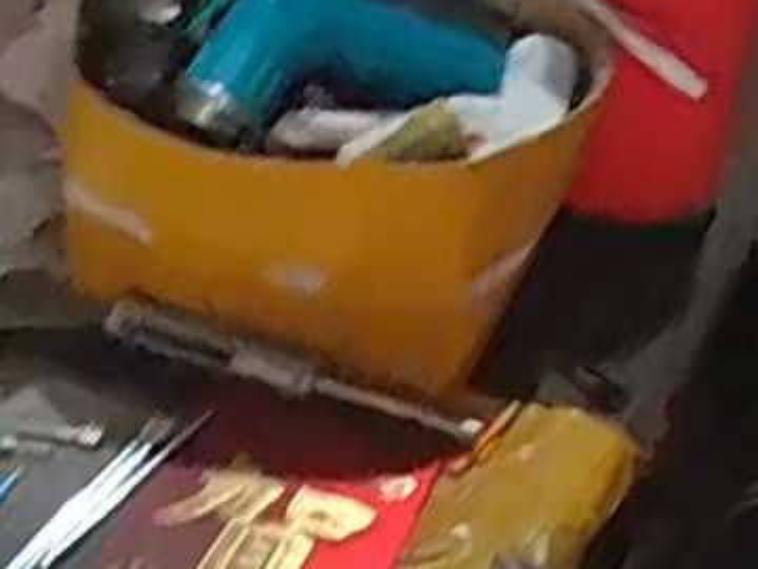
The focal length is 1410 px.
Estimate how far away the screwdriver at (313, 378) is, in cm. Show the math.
Edge pixels: (107, 314), (479, 437)
Real size across the line of sight: about 13.6 cm
Size in the image = sqrt((479 - 107)^2 + (437 - 314)^2) = 392 px
Depth = focal length * real size / size in the image = 1410 * 13.6 / 392 = 48.9 cm
